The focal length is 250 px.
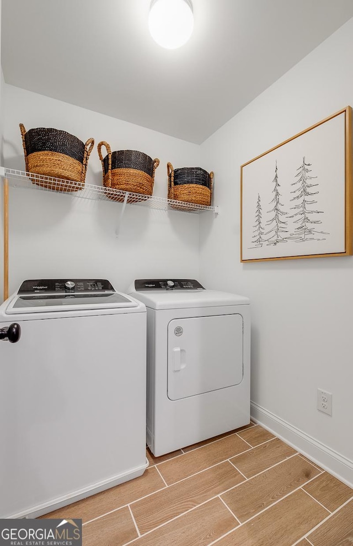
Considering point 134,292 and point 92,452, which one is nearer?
point 92,452

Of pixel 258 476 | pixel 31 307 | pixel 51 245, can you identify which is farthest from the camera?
pixel 51 245

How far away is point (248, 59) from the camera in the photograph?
1.56 meters

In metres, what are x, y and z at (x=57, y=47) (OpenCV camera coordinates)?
(-0.70, -1.33, 1.48)

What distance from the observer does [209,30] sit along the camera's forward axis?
4.48 feet

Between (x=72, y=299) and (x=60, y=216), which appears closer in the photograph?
(x=72, y=299)

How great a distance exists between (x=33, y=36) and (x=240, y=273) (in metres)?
1.98

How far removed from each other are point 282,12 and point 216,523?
2426 mm

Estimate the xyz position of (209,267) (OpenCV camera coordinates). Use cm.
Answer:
(32, -5, 243)

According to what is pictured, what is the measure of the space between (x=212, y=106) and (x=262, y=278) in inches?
55.6

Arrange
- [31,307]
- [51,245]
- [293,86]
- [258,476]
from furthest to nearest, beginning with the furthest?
1. [51,245]
2. [293,86]
3. [258,476]
4. [31,307]

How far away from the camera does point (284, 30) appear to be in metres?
1.36

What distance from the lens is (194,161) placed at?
8.39 feet

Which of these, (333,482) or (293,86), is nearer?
(333,482)

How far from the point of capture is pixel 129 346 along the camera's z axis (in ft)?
4.31

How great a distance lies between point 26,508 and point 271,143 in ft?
7.93

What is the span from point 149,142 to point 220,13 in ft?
3.72

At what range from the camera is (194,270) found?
8.44ft

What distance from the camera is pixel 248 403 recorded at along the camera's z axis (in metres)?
1.76

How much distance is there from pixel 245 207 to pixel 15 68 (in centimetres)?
180

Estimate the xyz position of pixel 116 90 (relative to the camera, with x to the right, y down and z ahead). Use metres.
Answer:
(-0.43, -1.32, 1.82)

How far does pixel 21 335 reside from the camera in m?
1.06

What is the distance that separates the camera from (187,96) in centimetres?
188
